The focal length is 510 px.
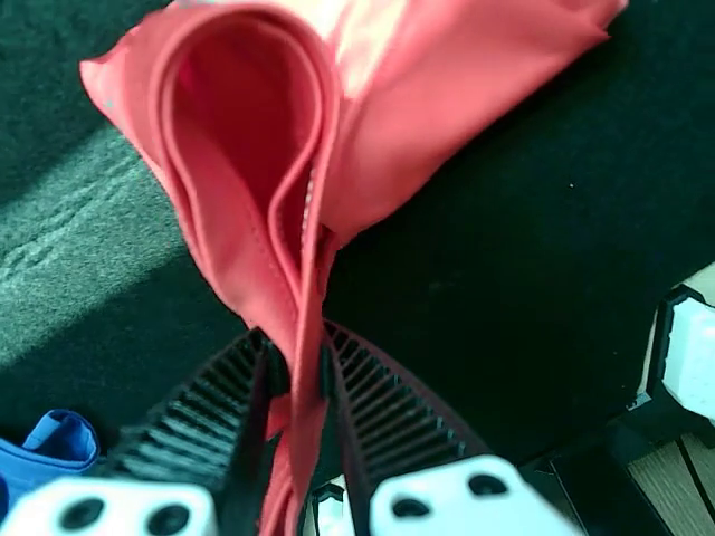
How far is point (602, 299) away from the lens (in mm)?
252

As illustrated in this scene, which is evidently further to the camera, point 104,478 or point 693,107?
point 693,107

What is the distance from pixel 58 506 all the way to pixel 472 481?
0.196ft

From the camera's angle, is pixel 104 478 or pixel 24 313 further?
pixel 24 313

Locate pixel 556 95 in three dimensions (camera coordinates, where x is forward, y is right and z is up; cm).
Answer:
(21.7, 9.0, 7.0)

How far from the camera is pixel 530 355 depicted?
0.861 feet

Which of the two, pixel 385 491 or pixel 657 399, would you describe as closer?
pixel 385 491

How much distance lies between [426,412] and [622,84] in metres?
0.19

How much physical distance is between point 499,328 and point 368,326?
6.7 centimetres

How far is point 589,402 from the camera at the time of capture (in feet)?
0.89

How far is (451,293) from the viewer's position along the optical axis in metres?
0.25

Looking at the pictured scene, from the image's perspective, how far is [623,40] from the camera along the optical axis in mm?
210

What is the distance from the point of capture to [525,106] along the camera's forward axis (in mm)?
219

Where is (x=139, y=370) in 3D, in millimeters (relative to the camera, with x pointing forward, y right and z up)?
(260, -105, -56)

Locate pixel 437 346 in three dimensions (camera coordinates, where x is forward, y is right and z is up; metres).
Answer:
(0.262, 0.047, -0.044)

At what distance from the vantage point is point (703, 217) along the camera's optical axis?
23.6 centimetres

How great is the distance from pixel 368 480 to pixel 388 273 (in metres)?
0.17

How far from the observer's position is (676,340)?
0.812ft

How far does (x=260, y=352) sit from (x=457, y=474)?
0.180 feet

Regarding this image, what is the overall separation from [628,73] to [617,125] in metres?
0.02

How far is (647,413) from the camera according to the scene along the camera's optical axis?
273 millimetres
